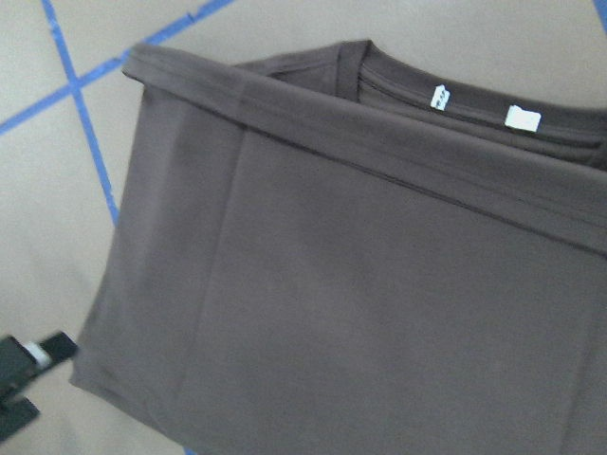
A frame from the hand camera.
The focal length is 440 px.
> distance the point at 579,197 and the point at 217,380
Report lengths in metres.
0.297
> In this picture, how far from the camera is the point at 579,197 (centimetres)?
28.0
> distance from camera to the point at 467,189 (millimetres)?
299
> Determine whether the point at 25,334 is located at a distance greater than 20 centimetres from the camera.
Yes.
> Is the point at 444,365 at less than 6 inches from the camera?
No.
